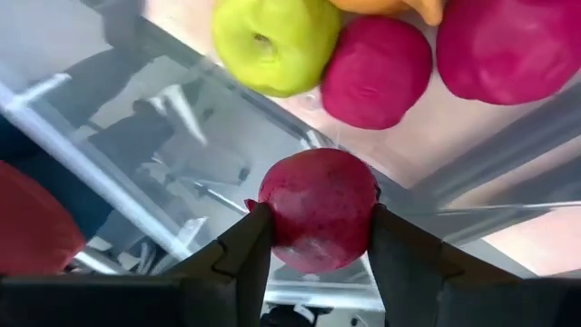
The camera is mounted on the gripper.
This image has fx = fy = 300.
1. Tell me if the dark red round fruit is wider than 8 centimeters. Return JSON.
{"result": false}
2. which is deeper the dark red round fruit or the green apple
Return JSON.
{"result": "green apple"}
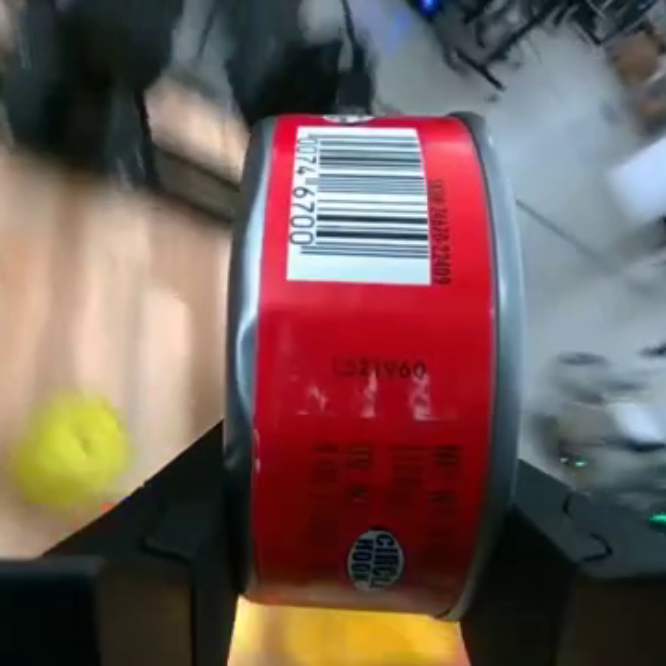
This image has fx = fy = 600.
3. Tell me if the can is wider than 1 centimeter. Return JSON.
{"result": true}
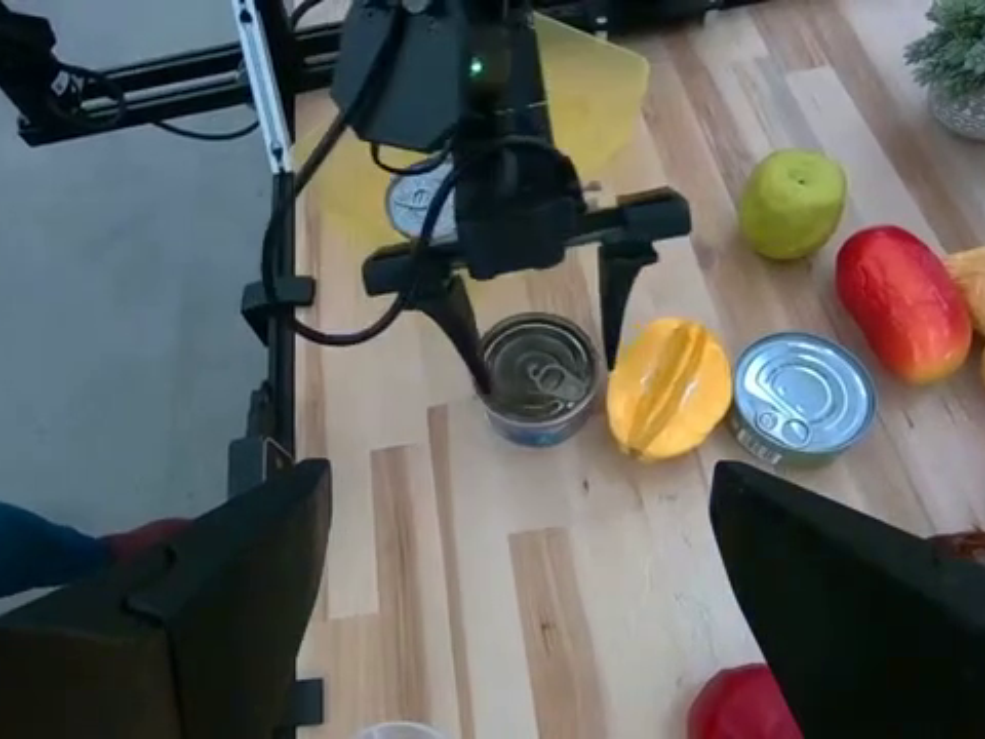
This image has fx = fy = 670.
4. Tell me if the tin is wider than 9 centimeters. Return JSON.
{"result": false}
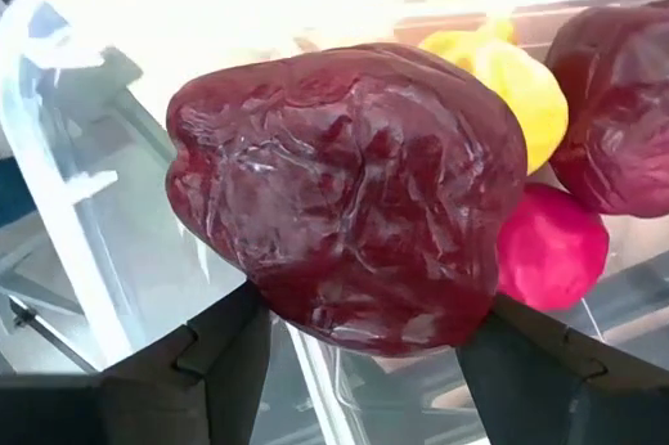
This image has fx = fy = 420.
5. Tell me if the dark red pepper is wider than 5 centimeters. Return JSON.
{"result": true}
